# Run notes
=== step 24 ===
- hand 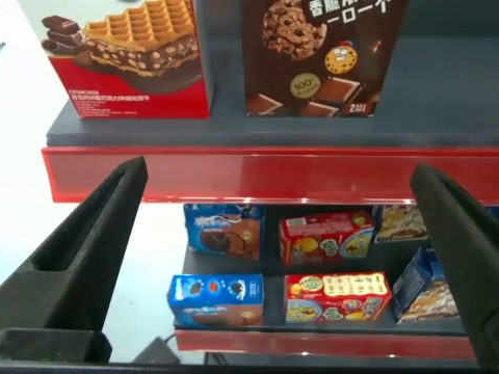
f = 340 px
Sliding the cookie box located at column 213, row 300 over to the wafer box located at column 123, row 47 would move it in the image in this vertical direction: up.
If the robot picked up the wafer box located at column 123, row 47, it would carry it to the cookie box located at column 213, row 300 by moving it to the right in the frame.
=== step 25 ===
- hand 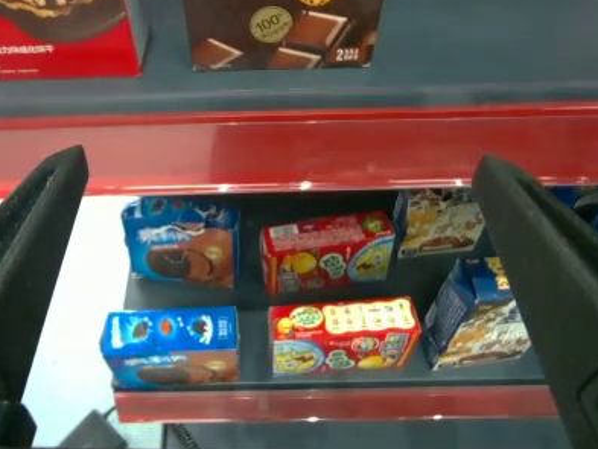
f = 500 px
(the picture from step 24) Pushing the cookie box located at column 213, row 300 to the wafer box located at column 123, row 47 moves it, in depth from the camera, closer
